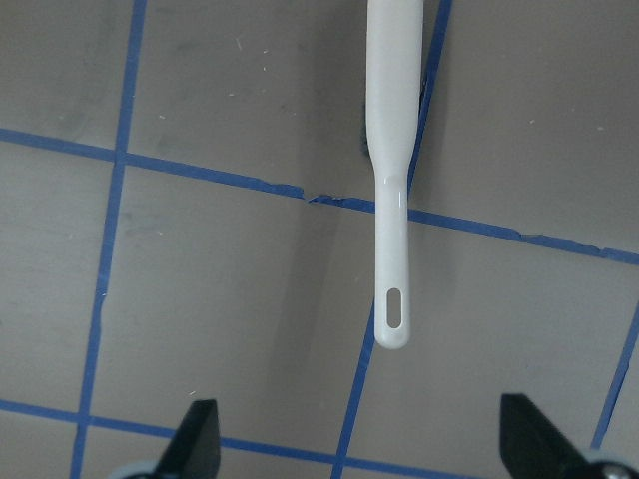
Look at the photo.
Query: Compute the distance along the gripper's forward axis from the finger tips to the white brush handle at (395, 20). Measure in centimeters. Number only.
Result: 17.8
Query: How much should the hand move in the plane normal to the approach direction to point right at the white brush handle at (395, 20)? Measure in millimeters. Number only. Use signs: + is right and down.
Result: 37, -192
